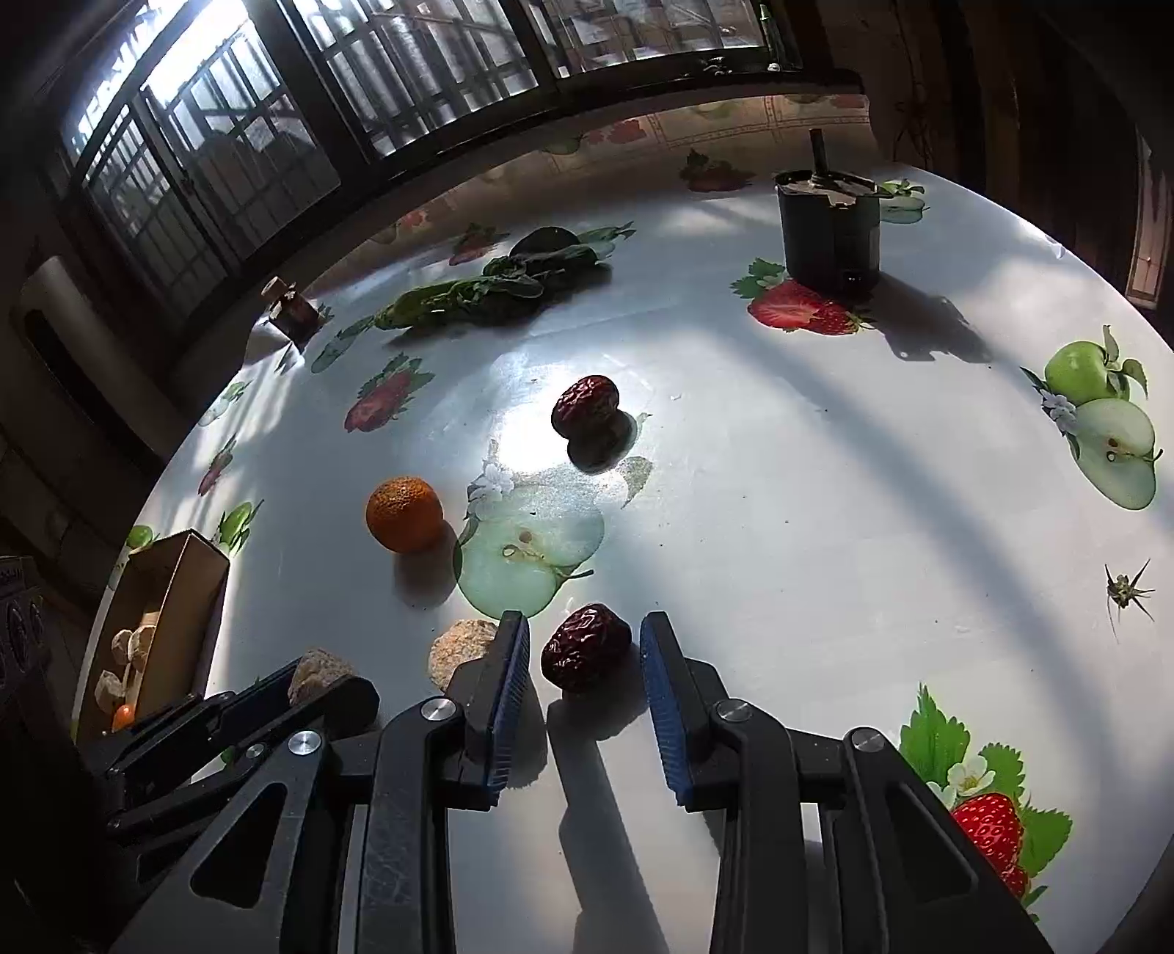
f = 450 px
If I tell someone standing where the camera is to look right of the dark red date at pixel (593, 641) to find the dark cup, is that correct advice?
Yes
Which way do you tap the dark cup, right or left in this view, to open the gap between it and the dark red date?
Right
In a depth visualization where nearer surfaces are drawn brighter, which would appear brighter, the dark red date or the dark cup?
The dark red date
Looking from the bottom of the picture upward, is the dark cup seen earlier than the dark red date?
No
